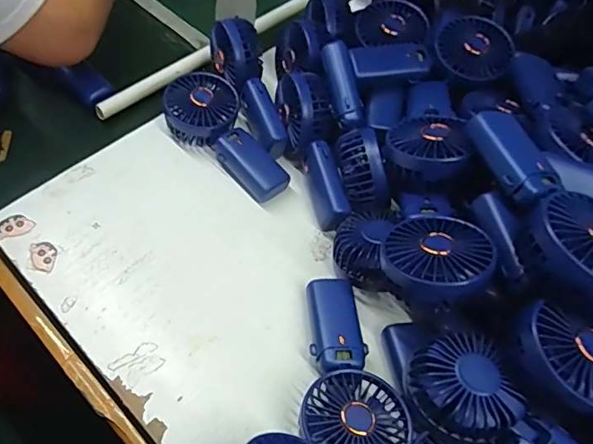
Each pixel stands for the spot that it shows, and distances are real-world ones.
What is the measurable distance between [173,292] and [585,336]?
34.1cm

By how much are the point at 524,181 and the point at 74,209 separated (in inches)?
16.94

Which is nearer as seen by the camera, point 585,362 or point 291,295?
point 585,362

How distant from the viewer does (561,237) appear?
37.9 cm

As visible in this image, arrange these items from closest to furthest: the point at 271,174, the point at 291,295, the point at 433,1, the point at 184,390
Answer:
the point at 184,390 < the point at 291,295 < the point at 271,174 < the point at 433,1

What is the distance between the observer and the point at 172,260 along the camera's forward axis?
0.50 m

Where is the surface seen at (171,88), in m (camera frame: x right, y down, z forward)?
(-0.153, -0.160, 0.598)

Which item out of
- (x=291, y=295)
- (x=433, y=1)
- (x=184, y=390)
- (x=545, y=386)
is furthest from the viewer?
(x=433, y=1)

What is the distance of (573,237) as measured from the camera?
0.38 m

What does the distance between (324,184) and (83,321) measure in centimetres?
28.5

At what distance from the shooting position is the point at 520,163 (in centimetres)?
43.4

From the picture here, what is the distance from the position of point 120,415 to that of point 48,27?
0.43 m

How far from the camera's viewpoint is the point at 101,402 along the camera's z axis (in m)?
0.43

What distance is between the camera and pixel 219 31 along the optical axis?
0.63 metres

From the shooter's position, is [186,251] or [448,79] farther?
[448,79]

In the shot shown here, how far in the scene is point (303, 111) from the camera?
1.810ft

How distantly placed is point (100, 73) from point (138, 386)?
1.406 ft

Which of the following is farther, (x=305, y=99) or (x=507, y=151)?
(x=305, y=99)

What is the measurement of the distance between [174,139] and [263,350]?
286mm

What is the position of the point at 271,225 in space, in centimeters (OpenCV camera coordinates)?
(-3.0, 0.5, 54.8)

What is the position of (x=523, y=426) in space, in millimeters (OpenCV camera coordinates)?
(171, 159, 403)

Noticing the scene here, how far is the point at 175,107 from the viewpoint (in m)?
0.59

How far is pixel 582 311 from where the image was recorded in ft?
1.29
